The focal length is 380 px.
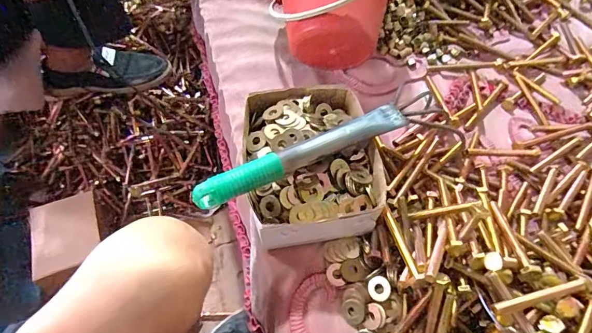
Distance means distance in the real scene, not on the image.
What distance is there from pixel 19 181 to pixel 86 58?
0.365 m

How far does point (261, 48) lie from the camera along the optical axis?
0.579m

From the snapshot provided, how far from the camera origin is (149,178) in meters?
0.926

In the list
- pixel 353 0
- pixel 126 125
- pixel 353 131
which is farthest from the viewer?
pixel 126 125

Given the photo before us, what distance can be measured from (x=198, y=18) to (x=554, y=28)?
0.608 meters

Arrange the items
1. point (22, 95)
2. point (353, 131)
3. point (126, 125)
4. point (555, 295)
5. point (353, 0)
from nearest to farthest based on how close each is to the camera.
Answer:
point (555, 295) → point (353, 131) → point (353, 0) → point (22, 95) → point (126, 125)

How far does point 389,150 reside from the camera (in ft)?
1.570

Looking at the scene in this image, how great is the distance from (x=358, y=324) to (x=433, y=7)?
1.630ft

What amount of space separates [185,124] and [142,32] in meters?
0.249

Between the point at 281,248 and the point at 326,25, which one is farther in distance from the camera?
the point at 326,25

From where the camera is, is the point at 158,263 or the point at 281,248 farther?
the point at 281,248

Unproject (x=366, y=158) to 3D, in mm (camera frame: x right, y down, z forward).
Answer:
(80, -9, 434)

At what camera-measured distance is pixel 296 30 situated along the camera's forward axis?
497 mm

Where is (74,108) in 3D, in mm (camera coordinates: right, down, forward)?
(-510, -133, 879)

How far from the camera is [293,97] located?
462mm

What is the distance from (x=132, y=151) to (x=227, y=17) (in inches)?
17.11

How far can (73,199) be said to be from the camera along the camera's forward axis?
2.800ft

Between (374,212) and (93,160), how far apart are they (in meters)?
0.760

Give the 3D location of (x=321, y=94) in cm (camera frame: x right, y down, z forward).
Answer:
(3.1, -8.9, 46.8)

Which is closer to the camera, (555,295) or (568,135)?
(555,295)

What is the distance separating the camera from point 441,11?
2.013 ft

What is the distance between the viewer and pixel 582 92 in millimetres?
583

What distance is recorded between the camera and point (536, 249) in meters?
0.383
